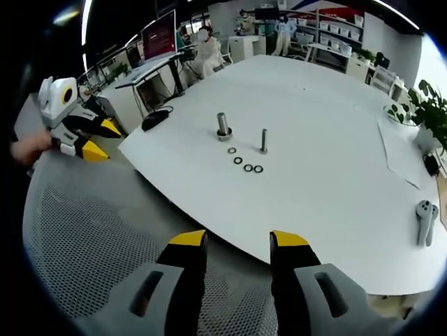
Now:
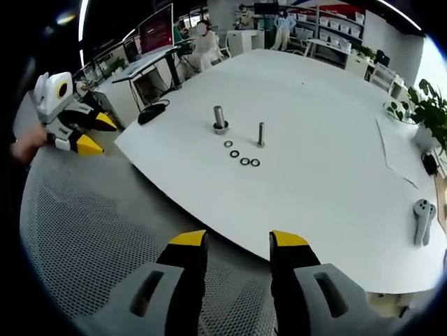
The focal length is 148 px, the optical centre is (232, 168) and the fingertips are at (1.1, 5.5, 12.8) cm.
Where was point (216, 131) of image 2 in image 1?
[220, 138]
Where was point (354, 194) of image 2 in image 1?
[355, 198]
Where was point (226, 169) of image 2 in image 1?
[229, 175]
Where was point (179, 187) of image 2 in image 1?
[182, 193]
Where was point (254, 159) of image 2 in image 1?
[257, 166]
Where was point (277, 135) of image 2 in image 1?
[280, 141]
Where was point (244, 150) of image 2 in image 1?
[248, 157]
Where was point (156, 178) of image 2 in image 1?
[160, 184]
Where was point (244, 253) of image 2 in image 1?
[244, 257]
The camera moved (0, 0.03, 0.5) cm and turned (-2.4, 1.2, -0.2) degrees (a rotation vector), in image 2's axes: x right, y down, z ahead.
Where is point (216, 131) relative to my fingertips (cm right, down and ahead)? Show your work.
In image 1: (220, 138)
Lens distortion: small
With the camera's turn undone = (220, 138) rotated by (2.4, -1.2, 0.2) degrees = (217, 131)
Parallax in x = 217 - 216 = 1 px, too small to triangulate
Depth by eye ≈ 34.0 cm
Right of the camera ≈ -3.6 cm
Down from the camera ≈ -8.7 cm
Offset = (right, down, depth) - fingertips = (-3.6, -8.7, 34.0) - (1.1, 5.5, 12.8) = (-4.7, -14.2, 21.2) cm
Between the fingers? no
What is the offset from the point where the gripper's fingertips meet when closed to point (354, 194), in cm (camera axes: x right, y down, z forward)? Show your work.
In image 1: (355, 198)
Lens distortion: too large to triangulate
Depth by eye ≈ 21.9 cm
Right of the camera ≈ 24.8 cm
Down from the camera ≈ 5.4 cm
Offset = (right, down, depth) - fingertips = (24.8, 5.4, 21.9) - (1.1, 5.5, 12.8) = (23.7, -0.1, 9.1) cm
Between the fingers? no
